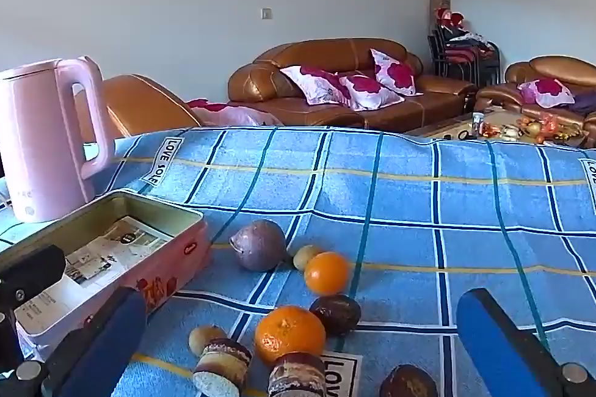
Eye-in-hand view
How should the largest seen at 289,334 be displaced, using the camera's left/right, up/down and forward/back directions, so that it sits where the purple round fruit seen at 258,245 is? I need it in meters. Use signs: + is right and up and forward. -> -0.029, 0.041, 0.096
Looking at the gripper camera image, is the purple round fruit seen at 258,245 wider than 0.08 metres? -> no
